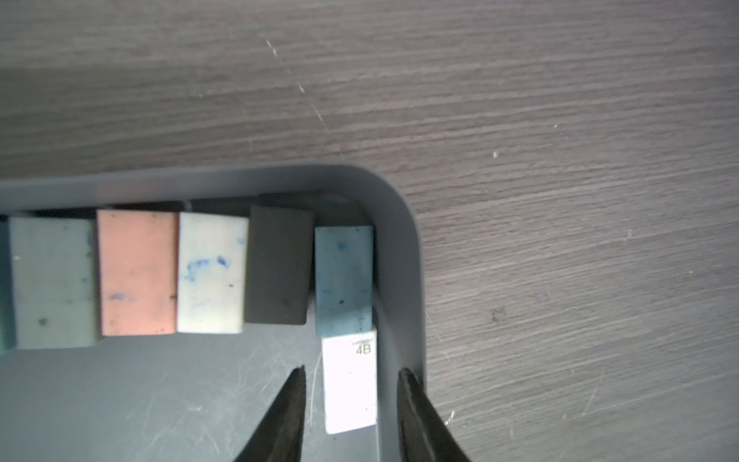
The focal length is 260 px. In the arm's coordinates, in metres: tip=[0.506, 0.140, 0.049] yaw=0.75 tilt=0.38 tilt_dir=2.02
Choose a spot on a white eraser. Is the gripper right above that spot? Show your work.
White eraser: pixel (349, 384)
Spot straight below the gripper: (355, 352)
Gap right in the image ≈ -0.002 m
Gap up in the image ≈ -0.014 m
Image right, in the arm's axes = (cos(yaw), sin(yaw)) = (cos(0.75), sin(0.75)) = (0.732, 0.682)
Image up, in the arm's axes = (-sin(yaw), cos(yaw)) = (-0.682, 0.732)
Move = gap right · image right + gap up · image up = -0.002 · (0.732, 0.682) + (-0.014) · (-0.682, 0.732) = (0.008, -0.012) m
Goal = tip + move = (0.506, 0.140) + (0.008, -0.012) = (0.514, 0.128) m
Length of the move = √(0.008² + (-0.012)²) = 0.014 m
Lined up (within 0.02 m)? 0.014 < 0.02, so yes
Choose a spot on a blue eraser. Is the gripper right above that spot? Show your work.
Blue eraser: pixel (343, 275)
Spot straight below the gripper: (355, 352)
Gap right in the image ≈ -0.005 m
Gap up in the image ≈ 0.032 m
Image right, in the arm's axes = (cos(yaw), sin(yaw)) = (cos(0.75), sin(0.75)) = (0.732, 0.682)
Image up, in the arm's axes = (-sin(yaw), cos(yaw)) = (-0.682, 0.732)
Move = gap right · image right + gap up · image up = -0.005 · (0.732, 0.682) + 0.032 · (-0.682, 0.732) = (-0.025, 0.020) m
Goal = tip + move = (0.506, 0.140) + (-0.025, 0.020) = (0.481, 0.160) m
Length of the move = √((-0.025)² + 0.020²) = 0.032 m
Lined up (within 0.02 m)? 0.032 ≥ 0.02, so no
